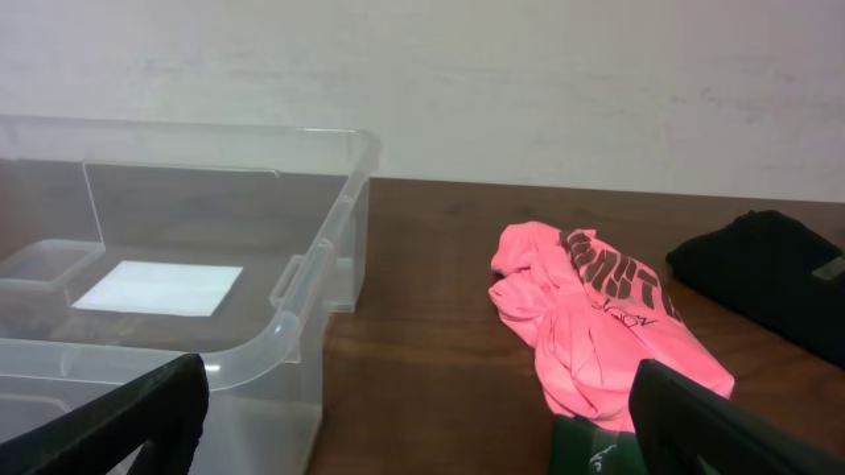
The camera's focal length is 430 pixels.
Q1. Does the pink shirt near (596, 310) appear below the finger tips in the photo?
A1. No.

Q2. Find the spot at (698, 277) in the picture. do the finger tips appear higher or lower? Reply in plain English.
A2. The finger tips are lower in the picture.

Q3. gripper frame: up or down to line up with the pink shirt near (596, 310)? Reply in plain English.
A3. To aim directly at the pink shirt near (596, 310), the end effector must shift, in its own frame, down.

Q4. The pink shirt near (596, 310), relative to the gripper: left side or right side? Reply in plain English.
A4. Relative to the end effector, the pink shirt near (596, 310) falls on the right.

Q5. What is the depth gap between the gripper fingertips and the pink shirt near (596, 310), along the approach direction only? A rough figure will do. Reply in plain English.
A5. In the gripper's forward direction, the gap from the tips to the pink shirt near (596, 310) measures 8 in.

